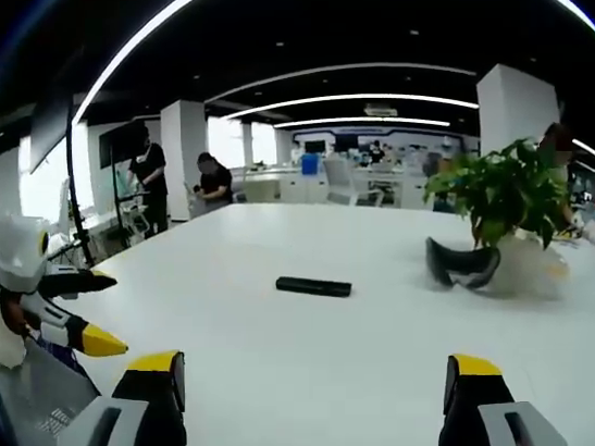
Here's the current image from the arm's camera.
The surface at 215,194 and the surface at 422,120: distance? roughly 5.26m
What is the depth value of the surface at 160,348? roughly 0.27m
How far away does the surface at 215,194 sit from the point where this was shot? roughly 2.60m
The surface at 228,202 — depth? roughly 2.75m
